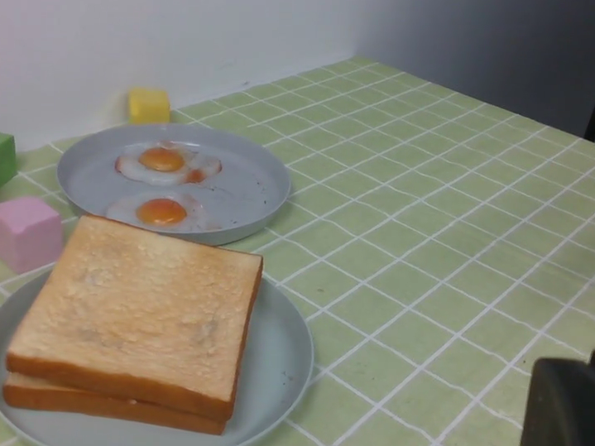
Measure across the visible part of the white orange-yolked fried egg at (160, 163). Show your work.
True size ≈ 9.8 cm
Opposite edges: (115, 163), (221, 163)
Size in pixels = 221 - 115 = 106 px
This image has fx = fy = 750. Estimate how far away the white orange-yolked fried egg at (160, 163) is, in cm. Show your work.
Depth = focal length × true size / size in pixels = 750 × 9.8 / 106 = 69.3 cm
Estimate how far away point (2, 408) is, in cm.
40.7
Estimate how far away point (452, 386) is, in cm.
48.6
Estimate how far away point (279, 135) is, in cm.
82.2
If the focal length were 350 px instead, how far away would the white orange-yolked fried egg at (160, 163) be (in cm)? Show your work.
Depth = focal length × true size / size in pixels = 350 × 9.8 / 106 = 32.4 cm
